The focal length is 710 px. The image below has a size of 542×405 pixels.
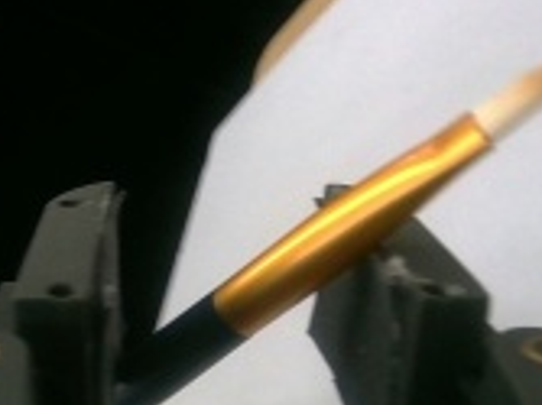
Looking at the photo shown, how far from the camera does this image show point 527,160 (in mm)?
248

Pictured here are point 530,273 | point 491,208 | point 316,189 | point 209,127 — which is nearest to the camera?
point 530,273

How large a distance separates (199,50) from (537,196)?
1355 mm

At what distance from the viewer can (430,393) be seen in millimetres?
81

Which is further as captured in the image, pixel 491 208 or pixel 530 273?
pixel 491 208

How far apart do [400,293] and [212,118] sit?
143.2 centimetres

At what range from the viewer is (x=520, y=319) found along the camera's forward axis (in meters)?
0.216

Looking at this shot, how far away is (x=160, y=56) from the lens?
147.4cm

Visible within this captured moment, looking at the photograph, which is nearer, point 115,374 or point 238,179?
point 115,374

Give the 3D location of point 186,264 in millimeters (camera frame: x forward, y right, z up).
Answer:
(547, -67, -48)

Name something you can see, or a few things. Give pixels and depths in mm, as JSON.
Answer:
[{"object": "brush", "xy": [345, 218], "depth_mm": 92}]

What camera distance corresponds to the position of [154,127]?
141.8cm

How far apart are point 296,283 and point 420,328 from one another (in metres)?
0.018

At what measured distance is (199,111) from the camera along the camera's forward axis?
1.484m

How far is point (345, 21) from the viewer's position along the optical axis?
1.526ft

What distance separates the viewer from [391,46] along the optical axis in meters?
0.384

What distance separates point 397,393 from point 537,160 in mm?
178

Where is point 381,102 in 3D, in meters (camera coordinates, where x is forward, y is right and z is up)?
(0.366, 0.053, 0.049)
